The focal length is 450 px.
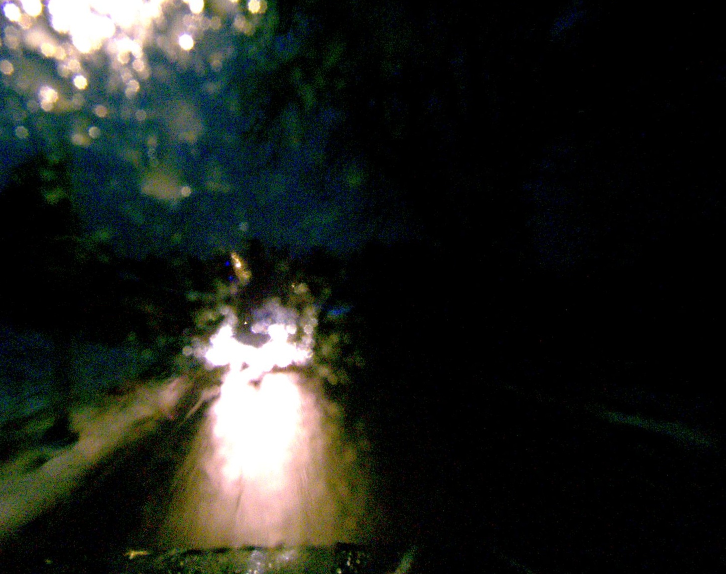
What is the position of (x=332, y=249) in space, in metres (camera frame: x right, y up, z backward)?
(-4.27, 4.69, -57.34)

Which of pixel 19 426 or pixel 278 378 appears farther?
pixel 278 378

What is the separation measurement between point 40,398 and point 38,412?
59.0 inches

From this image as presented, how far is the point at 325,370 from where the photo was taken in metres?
13.8

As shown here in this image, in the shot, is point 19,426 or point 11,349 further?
point 11,349

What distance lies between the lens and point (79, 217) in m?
45.9

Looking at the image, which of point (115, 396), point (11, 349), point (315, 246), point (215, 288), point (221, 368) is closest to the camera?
point (115, 396)

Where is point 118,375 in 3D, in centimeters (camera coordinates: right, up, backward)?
(-838, -297, -1394)

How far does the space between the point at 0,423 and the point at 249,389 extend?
507cm

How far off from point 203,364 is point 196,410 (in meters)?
7.55

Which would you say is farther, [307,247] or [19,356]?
[307,247]

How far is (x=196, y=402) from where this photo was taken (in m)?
8.52

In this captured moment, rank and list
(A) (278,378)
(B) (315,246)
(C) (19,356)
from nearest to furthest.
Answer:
(A) (278,378) → (C) (19,356) → (B) (315,246)

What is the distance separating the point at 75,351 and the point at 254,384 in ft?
46.9

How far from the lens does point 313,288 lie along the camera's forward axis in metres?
55.2

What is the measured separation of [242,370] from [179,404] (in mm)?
5334

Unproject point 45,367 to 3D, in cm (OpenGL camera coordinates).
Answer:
(-1123, -279, -1388)

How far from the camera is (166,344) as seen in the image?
2726 cm

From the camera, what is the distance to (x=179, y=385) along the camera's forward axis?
10328 millimetres

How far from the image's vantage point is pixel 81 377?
13.0 m

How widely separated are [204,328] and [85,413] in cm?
4244

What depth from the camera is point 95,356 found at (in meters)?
18.2

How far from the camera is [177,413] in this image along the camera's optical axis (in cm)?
748
